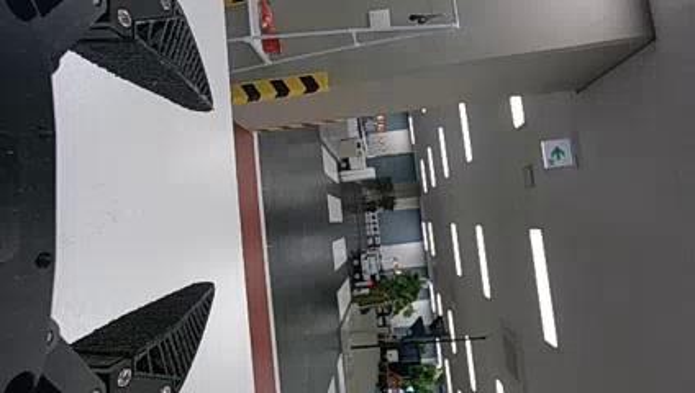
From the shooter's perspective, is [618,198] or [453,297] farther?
[453,297]

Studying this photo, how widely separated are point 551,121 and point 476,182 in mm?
2992

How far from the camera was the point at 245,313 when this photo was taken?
600mm

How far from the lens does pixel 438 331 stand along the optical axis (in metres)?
6.432

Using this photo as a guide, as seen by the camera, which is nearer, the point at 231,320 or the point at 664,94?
the point at 231,320

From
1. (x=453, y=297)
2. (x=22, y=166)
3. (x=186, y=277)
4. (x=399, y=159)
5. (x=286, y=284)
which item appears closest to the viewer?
(x=22, y=166)

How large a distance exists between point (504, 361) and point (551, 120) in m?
4.098

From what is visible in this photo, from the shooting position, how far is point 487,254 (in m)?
6.049

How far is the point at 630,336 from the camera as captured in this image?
2.530 metres

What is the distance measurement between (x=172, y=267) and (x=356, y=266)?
9454 millimetres

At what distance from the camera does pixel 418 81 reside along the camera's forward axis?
231.4cm

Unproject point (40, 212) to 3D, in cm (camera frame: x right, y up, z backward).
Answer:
(-9.5, -0.5, -10.7)

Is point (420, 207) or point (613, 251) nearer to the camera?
point (613, 251)

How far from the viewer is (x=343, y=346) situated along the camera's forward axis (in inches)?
251.84

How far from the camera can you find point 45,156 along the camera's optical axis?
108mm

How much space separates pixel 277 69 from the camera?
2217 mm

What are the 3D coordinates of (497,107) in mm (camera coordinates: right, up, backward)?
(1934, 1175, -4742)

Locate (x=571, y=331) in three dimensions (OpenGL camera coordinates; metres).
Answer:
(2.087, -1.308, -3.371)

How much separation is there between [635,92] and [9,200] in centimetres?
289.4

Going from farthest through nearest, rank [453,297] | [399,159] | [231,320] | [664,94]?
[399,159]
[453,297]
[664,94]
[231,320]

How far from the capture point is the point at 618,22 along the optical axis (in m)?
2.031

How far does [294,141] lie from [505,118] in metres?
2.721

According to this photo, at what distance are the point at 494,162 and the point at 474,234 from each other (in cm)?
208.3
